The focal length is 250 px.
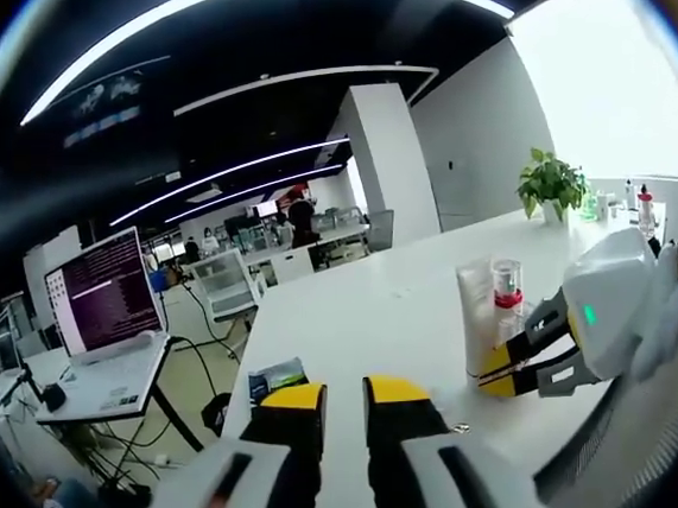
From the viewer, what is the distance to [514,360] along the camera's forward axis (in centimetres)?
15.7

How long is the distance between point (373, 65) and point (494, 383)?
3.337 m

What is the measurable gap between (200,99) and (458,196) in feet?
12.231

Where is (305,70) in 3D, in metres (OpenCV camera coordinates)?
(-0.383, -2.129, 2.317)

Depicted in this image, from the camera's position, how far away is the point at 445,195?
3743mm

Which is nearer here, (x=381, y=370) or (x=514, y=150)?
(x=381, y=370)

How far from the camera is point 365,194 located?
357.2cm

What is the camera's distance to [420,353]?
1.338 ft

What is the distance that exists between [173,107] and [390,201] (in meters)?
2.868

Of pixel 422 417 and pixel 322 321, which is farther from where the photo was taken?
pixel 322 321

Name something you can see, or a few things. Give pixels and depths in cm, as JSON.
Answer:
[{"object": "white tabletop", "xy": [371, 311], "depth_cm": 64.4}]

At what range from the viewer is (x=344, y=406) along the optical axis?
0.330 m

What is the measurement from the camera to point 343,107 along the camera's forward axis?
10.665 feet

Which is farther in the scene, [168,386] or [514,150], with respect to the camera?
[514,150]

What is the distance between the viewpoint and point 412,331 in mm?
488

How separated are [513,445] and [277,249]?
3071mm

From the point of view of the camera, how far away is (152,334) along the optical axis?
1.287 feet

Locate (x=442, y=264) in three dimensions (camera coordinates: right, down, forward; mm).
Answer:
(372, 34, 851)
